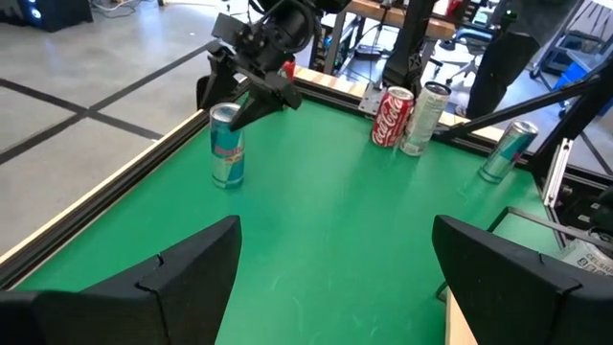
<question>For alignment with the can located at (227, 145), is a left correction of the hand required? Reply YES or NO.</question>
<answer>YES</answer>
<question>Looking down the gripper's axis, how far ahead of the tips is the can located at (227, 145)? Round it.</question>
<answer>approx. 35 cm</answer>
